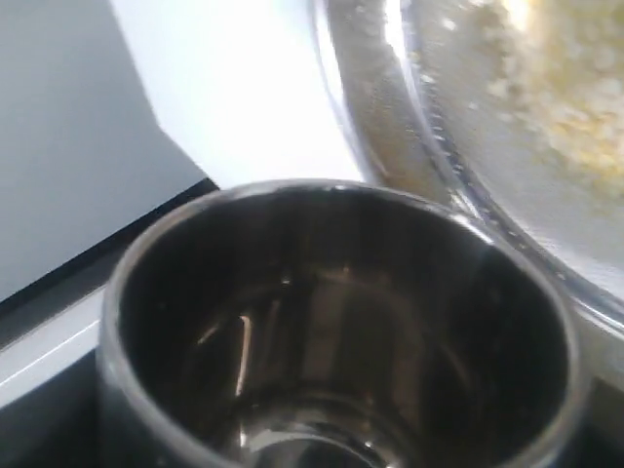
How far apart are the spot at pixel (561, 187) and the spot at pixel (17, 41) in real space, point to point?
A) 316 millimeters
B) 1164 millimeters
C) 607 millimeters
C
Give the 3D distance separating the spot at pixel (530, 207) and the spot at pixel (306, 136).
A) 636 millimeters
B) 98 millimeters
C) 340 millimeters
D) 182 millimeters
D
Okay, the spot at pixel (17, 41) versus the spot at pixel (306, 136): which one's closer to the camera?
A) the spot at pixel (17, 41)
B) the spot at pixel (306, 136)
B
